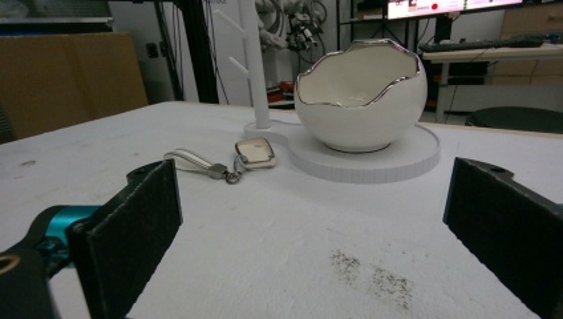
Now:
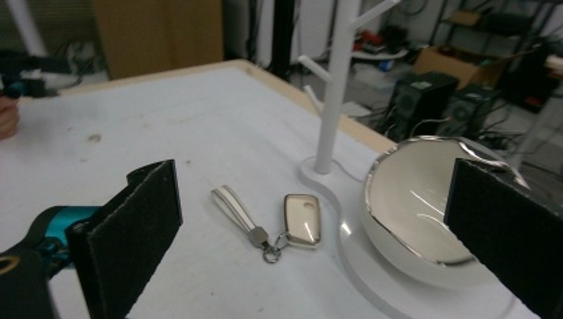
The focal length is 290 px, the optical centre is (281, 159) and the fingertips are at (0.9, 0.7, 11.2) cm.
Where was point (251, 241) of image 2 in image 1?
[212, 177]
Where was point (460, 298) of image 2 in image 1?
[402, 149]
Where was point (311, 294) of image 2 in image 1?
[277, 188]
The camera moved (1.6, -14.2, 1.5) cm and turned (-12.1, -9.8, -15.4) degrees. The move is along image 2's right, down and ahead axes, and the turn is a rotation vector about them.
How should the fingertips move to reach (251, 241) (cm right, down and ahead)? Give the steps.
Same point in image 1: (212, 177)
Lens distortion: small
Without the rotation = (212, 177) rotated by (12.1, 9.8, 15.4) degrees = (268, 104)
Shift in y = 104 - 241 = -137 px
Pixels from centre = 104 - 159 = -55 px
Depth = (focal length * move down - pixels from centre * move ahead) / shift = (290 * (-14.2) - (-55) * 1.5) / (-137) = (-4118 - (-82.5)) / (-137) = -4035.5 / (-137) = 29.5 cm
Right of the camera = (x - centre x) * depth / focal length = (251 - 281) * 29.5 / 290 = -3.1 cm
Down from the camera = (y - centre y) * depth / focal length = (241 - 159) * 29.5 / 290 = 8.3 cm
Offset = (right, down, depth) - fingertips = (-3.1, 8.3, 29.5) - (0.9, 0.7, 11.2) = (-4.0, 7.6, 18.3) cm
Is that point where the fingertips would close? no
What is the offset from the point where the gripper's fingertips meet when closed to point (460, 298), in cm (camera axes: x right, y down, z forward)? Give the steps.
Same point in image 1: (402, 149)
Lens distortion: small
Without the rotation = (402, 149) rotated by (12.1, 9.8, 15.4) degrees = (475, 127)
Shift in y = 127 - 298 = -171 px
Pixels from centre = 127 - 159 = -32 px
Depth = (focal length * move down - pixels from centre * move ahead) / shift = (290 * (-14.2) - (-32) * 1.5) / (-171) = (-4118 - (-48)) / (-171) = -4070 / (-171) = 23.8 cm
Right of the camera ~ 14.9 cm
Down from the camera ~ 11.6 cm
Offset = (right, down, depth) - fingertips = (14.9, 11.6, 23.8) - (0.9, 0.7, 11.2) = (14.0, 10.9, 12.6) cm
Is that point where the fingertips would close? no
